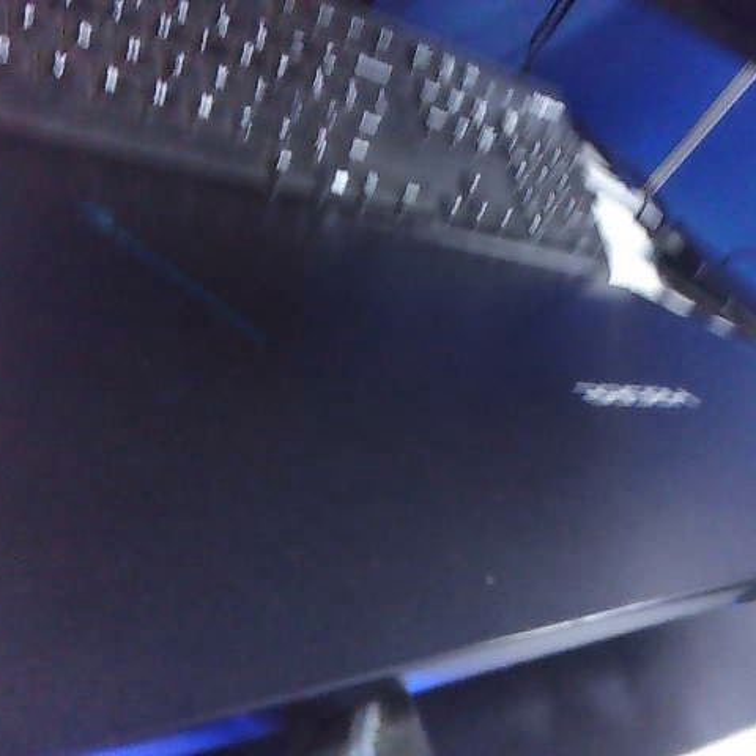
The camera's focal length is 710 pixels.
Tool frame: the separate black keyboard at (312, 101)'s up/down offset from the tool axis? Answer in a sentence. Answer: From the hand camera's perspective, the separate black keyboard is offset from the gripper centerline by 1.1 in up.
Does the TCP fall short of the separate black keyboard after 7 in along its heading? Reply YES or NO. Answer: YES
Relative to my fingertips, how far to the side is the separate black keyboard? Answer in a sentence. Answer: Compared with the fingertips, the separate black keyboard sits off to the side by 2.3 in to the left.
